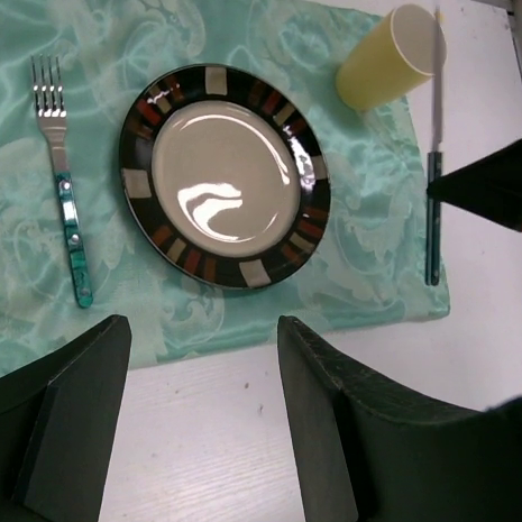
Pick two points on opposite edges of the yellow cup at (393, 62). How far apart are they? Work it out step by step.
Real size: about 7.6 cm
Edges: (366, 36), (418, 86)
Size in the image = sqrt((418 - 366)^2 + (86 - 36)^2) = 72 px
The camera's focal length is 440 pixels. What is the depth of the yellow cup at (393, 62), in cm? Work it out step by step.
Depth = focal length * real size / size in the image = 440 * 7.6 / 72 = 46.4 cm
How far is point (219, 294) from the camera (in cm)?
42.0
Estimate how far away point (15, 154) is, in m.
0.360
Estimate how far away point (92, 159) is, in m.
0.385
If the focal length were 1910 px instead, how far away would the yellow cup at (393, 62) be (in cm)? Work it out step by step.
Depth = focal length * real size / size in the image = 1910 * 7.6 / 72 = 201.6 cm
